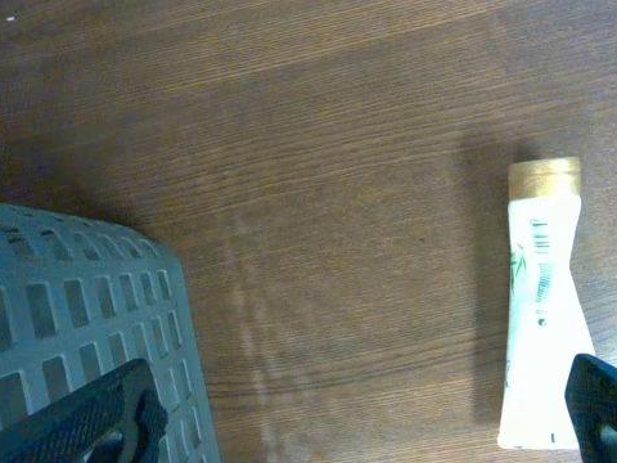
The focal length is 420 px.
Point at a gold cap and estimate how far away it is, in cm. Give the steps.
Location: (546, 178)
Edge pixels: (509, 180), (578, 175)
Size in the image = sqrt((578 - 509)**2 + (180 - 175)**2) = 69 px
Physical size ~ 4.7 cm
Depth = focal length * physical size / size in the image = 420 * 4.7 / 69 = 28.6 cm
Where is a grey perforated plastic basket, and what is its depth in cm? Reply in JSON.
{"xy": [70, 297], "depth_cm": 21.4}
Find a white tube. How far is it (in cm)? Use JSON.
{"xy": [549, 336], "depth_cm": 29.6}
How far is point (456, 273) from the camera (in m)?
0.336
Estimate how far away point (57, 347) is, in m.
0.198
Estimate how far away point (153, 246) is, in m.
0.330
